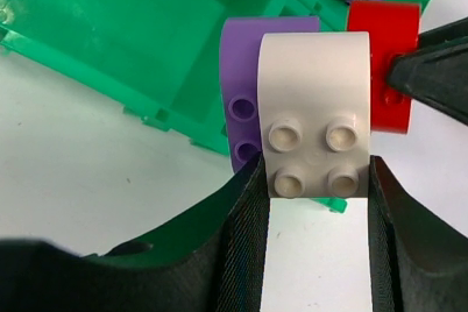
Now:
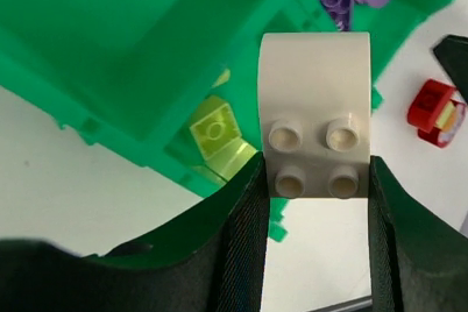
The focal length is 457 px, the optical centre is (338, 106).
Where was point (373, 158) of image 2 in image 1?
on the gripper
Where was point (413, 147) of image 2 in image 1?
[462, 130]
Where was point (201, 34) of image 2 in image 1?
hidden
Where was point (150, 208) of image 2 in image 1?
hidden
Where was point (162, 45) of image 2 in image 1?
[206, 63]
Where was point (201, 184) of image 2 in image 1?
hidden
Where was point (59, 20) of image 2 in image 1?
[130, 62]
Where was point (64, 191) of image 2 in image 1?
[160, 201]
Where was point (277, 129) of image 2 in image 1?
moved
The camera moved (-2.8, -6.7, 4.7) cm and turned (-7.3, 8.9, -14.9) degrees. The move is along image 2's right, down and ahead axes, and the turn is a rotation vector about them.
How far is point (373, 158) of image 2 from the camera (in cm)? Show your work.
In image 1: it moves with the camera, so can't triangulate
Estimated depth ≈ 14.0 cm
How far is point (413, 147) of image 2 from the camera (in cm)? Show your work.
In image 1: (462, 130)
Lens distortion: small
With the camera's turn undone = (462, 130) rotated by (7.3, -8.9, 14.9) degrees = (386, 94)
Shift in y = 94 - 147 = -53 px
Pixels from centre = 94 - 106 = -12 px
Depth = (focal length × move down - pixels from centre × move ahead) / shift = (457 × (-6.7) - (-12) × 4.7) / (-53) = (-3061.9 - (-56.4)) / (-53) = -3005.5 / (-53) = 56.7 cm
